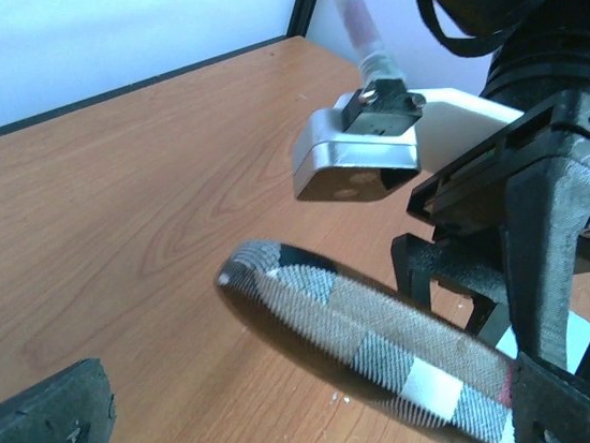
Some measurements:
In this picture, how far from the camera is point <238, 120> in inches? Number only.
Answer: 20.5
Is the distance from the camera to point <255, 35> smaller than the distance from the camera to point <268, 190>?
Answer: no
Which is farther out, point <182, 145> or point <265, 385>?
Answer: point <182, 145>
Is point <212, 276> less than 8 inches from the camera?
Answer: no
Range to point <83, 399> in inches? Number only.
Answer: 3.3
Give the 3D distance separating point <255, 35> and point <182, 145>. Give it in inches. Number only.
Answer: 15.3
